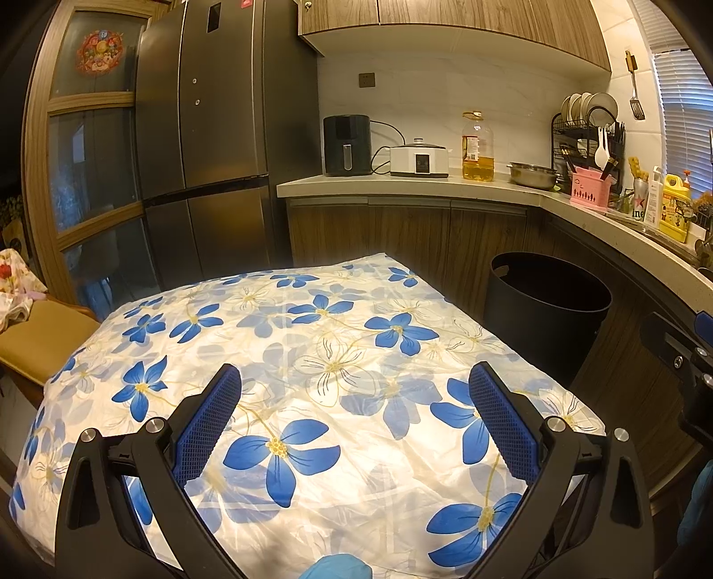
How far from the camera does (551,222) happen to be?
742mm

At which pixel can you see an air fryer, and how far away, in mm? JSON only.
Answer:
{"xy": [346, 145], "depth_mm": 1105}

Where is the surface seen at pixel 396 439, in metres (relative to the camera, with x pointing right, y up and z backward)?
(0.039, -0.138, -0.228)

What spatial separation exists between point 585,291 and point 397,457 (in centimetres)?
44.6

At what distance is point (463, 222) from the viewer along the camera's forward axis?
903 millimetres

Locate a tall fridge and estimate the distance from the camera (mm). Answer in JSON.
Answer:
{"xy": [214, 147], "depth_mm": 804}

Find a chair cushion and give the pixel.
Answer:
(40, 338)

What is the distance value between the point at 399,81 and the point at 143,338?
1.538 meters

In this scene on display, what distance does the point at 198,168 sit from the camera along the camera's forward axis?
2.792 feet

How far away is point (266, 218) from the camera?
3.054 feet

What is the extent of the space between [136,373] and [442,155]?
1.252m

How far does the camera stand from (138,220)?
103.9 cm

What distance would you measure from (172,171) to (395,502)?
1.244 meters

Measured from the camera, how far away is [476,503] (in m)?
0.164

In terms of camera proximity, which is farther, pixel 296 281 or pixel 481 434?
pixel 296 281

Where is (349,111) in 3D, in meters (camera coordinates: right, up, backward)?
(-0.028, 0.973, -1.258)

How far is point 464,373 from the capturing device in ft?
0.958

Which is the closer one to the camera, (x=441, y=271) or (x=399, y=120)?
(x=441, y=271)

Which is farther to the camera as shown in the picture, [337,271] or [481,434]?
[337,271]

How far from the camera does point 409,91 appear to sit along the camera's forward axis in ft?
3.774
